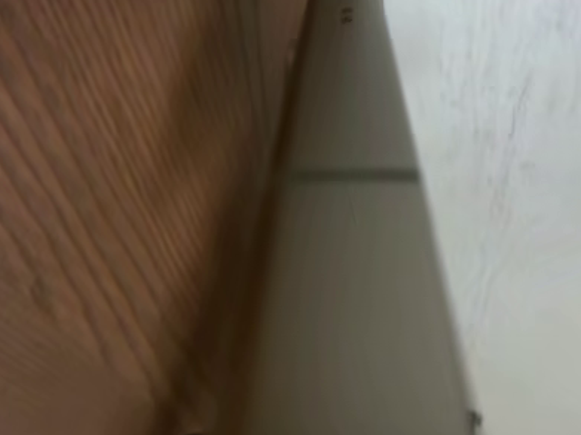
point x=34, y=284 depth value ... 31.8 centimeters
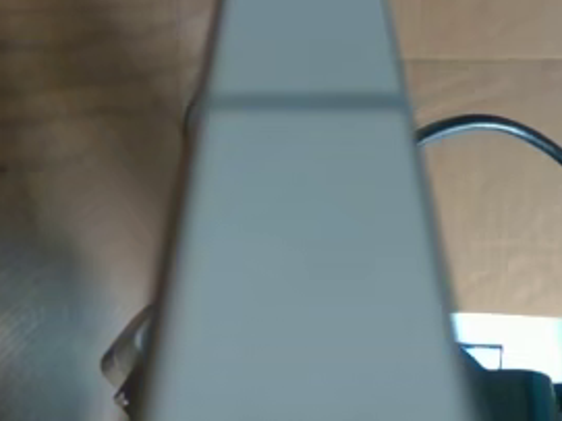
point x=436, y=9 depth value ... 93.0 centimeters
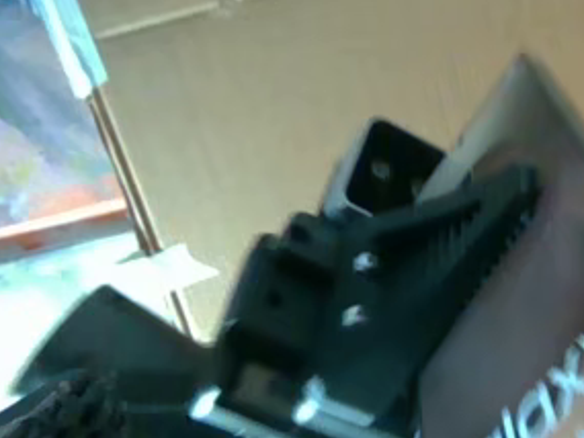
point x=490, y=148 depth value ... 18.5 centimeters
